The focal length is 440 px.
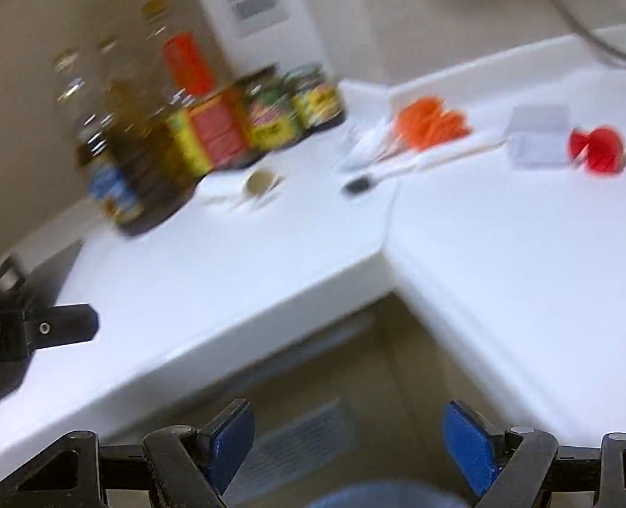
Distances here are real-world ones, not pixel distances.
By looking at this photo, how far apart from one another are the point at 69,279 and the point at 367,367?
46.0 cm

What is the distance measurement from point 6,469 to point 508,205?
0.486 m

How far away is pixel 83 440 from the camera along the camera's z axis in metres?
0.081

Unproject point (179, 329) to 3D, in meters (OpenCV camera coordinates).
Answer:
(-0.108, 0.059, 0.347)

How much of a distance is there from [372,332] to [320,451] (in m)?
0.147

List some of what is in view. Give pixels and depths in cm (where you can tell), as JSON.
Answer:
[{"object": "orange net", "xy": [432, 123]}, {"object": "blue bag", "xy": [374, 504], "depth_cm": 41.2}]

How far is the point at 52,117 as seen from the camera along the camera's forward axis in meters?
0.718

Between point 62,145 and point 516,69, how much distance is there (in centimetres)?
77.0

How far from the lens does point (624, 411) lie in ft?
0.492

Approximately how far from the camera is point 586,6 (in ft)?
1.634

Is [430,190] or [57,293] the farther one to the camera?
[57,293]

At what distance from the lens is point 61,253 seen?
2.354 feet

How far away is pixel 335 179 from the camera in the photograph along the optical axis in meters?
0.473

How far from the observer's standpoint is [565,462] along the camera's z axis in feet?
0.237

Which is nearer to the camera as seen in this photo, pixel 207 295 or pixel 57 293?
pixel 207 295

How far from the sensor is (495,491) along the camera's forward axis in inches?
2.49

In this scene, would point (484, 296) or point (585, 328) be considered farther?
point (484, 296)

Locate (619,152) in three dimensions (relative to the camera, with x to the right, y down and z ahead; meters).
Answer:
(0.231, -0.084, 0.281)
